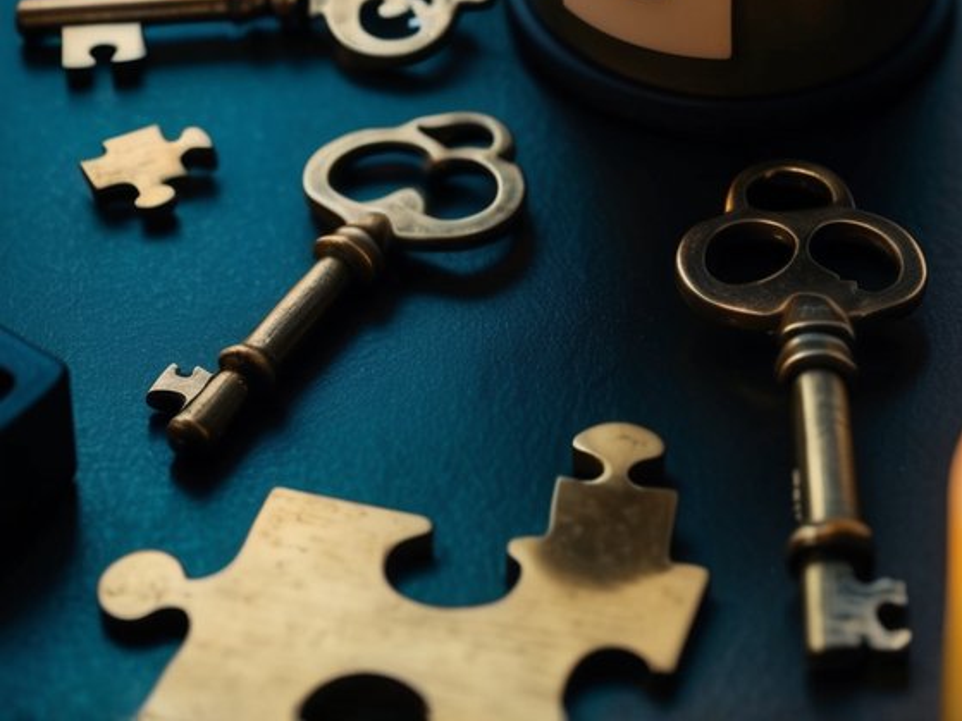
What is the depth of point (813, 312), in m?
0.815
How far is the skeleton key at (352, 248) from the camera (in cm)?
83.3
